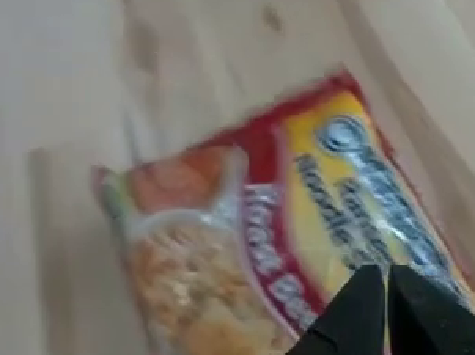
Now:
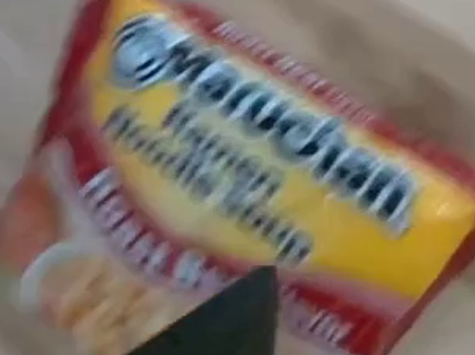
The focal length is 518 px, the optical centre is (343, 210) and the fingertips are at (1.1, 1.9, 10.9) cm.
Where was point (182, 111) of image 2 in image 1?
[353, 184]
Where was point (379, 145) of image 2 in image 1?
[467, 288]
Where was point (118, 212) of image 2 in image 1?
[261, 217]
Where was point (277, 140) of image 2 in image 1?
[406, 242]
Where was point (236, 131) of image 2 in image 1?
[382, 219]
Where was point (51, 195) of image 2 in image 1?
[216, 176]
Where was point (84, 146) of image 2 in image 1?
[269, 162]
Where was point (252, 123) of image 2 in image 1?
[395, 221]
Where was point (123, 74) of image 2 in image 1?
[320, 139]
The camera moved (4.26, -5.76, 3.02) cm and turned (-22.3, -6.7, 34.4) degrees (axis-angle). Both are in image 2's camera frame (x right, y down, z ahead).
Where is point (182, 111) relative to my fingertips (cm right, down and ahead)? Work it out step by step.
In image 1: (353, 184)
Lens distortion: small
Without the rotation = (353, 184) rotated by (22.3, 6.7, -34.4) degrees = (333, -42)
Parallax in y = -42 - 111 = -153 px
Pixels from centre = -42 - 210 = -252 px
Depth = (focal length · move down - pixels from centre · move ahead) / parallax = (518 · (-5.76) - (-252) · 3.02) / (-153) = (-2983.68 - (-761.04)) / (-153) = -2222.64 / (-153) = 14.5 cm
Right of the camera = (x - centre x) · depth / focal length = (182 - 343) · 14.5 / 518 = -4.5 cm
Down from the camera = (y - centre y) · depth / focal length = (111 - 210) · 14.5 / 518 = -2.8 cm
Offset = (right, down, depth) - fingertips = (-4.5, -2.8, 14.5) - (1.1, 1.9, 10.9) = (-5.6, -4.7, 3.6) cm
Would the fingertips close on that exact spot? no
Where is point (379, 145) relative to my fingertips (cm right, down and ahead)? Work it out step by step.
In image 1: (467, 288)
Lens distortion: small
Without the rotation = (467, 288) rotated by (22.3, 6.7, -34.4) degrees = (500, -17)
Parallax in y = -17 - 145 = -162 px
Pixels from centre = -17 - 210 = -227 px
Depth = (focal length · move down - pixels from centre · move ahead) / parallax = (518 · (-5.76) - (-227) · 3.02) / (-162) = (-2983.68 - (-685.54)) / (-162) = -2298.14 / (-162) = 14.2 cm
Right of the camera = (x - centre x) · depth / focal length = (379 - 343) · 14.2 / 518 = 1.0 cm
Down from the camera = (y - centre y) · depth / focal length = (145 - 210) · 14.2 / 518 = -1.8 cm
Offset = (right, down, depth) - fingertips = (1.0, -1.8, 14.2) - (1.1, 1.9, 10.9) = (-0.1, -3.7, 3.3) cm
Would the fingertips close on that exact spot? no
